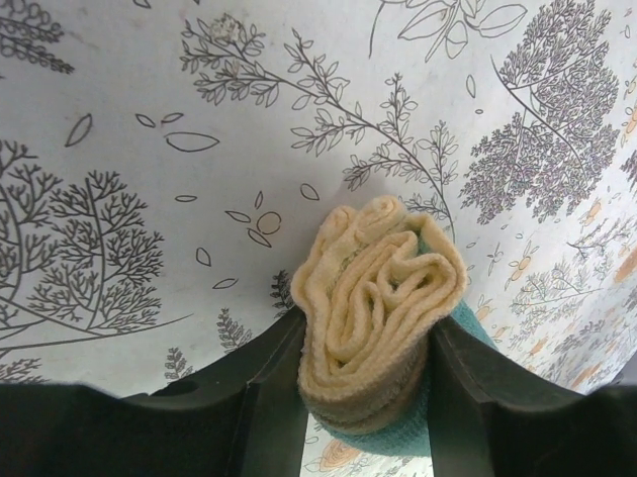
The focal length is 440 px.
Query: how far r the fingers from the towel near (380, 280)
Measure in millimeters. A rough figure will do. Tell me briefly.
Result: The separation between the fingertips and the towel near (380, 280) measures 32 millimetres.
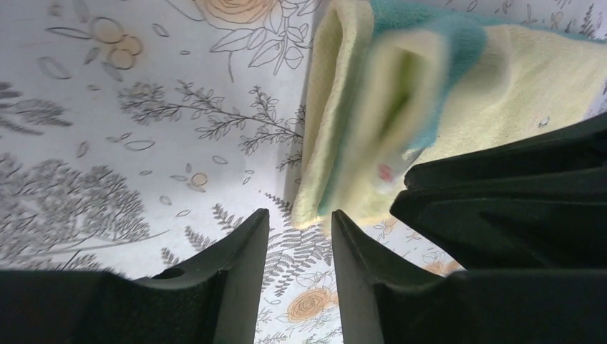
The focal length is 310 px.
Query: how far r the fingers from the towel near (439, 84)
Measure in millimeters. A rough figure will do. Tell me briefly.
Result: The separation between the fingertips and the towel near (439, 84) measures 95 millimetres.
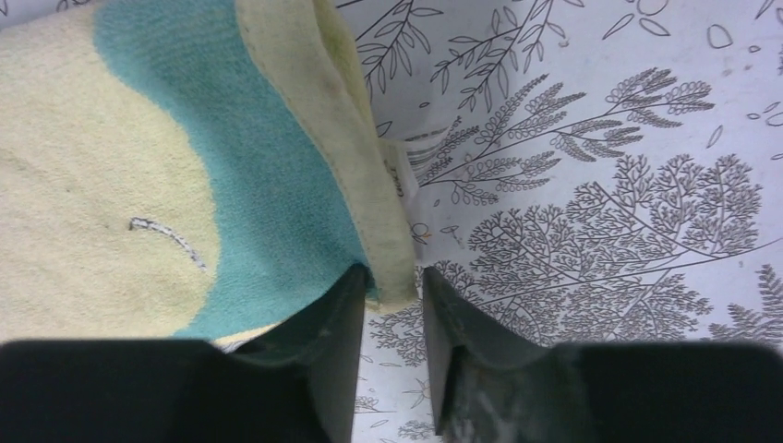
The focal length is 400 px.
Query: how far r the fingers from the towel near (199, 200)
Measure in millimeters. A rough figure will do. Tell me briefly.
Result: The separation between the fingertips and the towel near (199, 200) measures 71 millimetres.
